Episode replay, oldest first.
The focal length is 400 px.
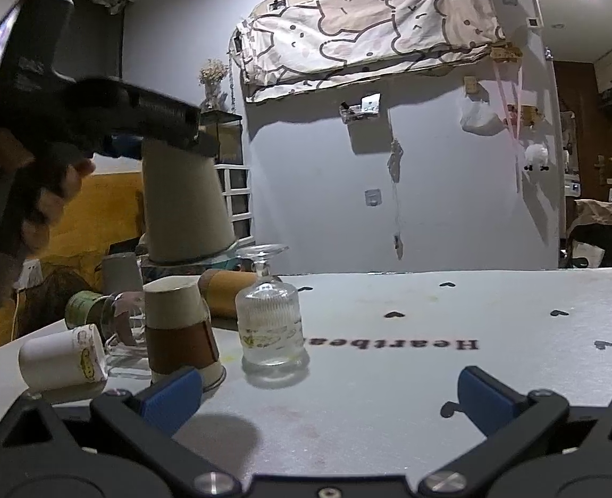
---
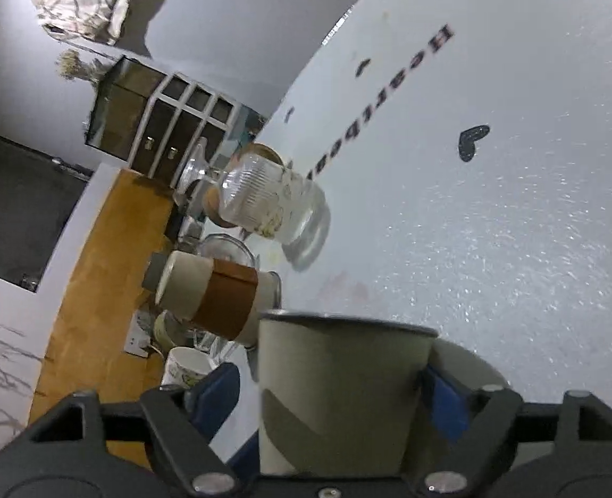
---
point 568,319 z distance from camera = 119 millimeters.
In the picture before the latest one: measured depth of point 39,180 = 173 millimeters.
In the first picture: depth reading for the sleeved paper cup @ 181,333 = 357 millimeters.
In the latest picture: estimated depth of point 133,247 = 1447 millimeters.
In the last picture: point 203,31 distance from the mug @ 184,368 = 1148 millimeters.
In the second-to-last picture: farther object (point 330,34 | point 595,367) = Point 330,34.
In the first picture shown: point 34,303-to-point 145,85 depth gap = 591 millimeters.
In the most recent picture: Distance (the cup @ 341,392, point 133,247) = 1502 millimeters.
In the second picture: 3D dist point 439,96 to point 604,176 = 152 millimeters.
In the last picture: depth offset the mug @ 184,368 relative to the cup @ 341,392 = 289 millimeters.
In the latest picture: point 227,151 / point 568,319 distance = 1175 millimeters.
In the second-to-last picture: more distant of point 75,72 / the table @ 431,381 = Point 75,72.
